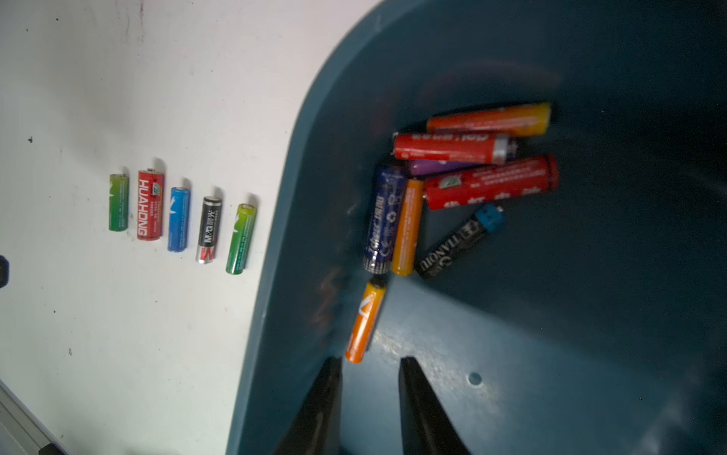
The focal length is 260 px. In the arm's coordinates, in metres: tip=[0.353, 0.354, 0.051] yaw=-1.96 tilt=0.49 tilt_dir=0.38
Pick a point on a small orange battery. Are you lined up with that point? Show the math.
Small orange battery: pixel (365, 321)
Where the gripper would land: (392, 322)
Offset right in the picture ≈ -0.012 m
Offset up in the picture ≈ 0.001 m
Picture right, in the arm's axes = (cos(yaw), sin(yaw)) = (cos(-1.96), sin(-1.96)) = (-0.379, -0.925)
Picture up, in the arm's axes = (-sin(yaw), cos(yaw)) = (0.925, -0.379)
Move = offset right × picture right + offset up × picture up = -0.012 × (-0.379, -0.925) + 0.001 × (0.925, -0.379) = (0.005, 0.011) m
Goal = tip + move = (0.353, 0.354) + (0.005, 0.011) = (0.358, 0.365) m
Distance to move = √(0.005² + 0.011²) = 0.012 m
Lined up (within 0.02 m)? 0.012 < 0.02, so yes
